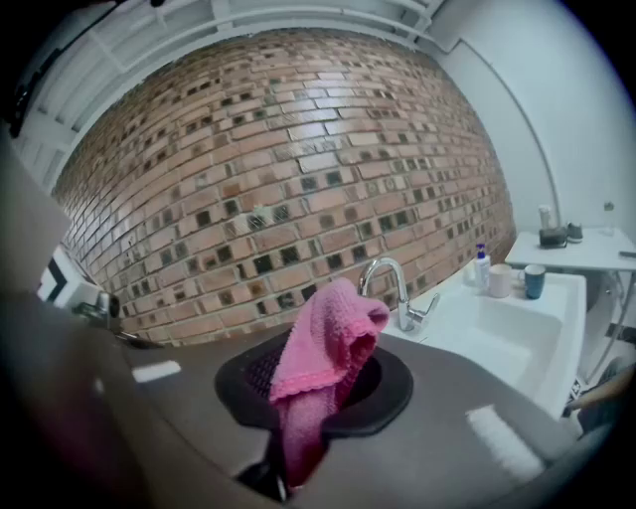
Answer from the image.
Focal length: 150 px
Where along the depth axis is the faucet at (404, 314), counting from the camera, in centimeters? approx. 38.5 cm
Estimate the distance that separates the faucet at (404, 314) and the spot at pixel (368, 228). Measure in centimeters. approx. 27.9 cm
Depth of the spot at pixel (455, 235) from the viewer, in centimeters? approx. 49.2 cm
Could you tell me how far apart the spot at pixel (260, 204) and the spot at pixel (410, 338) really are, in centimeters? approx. 57.0 cm
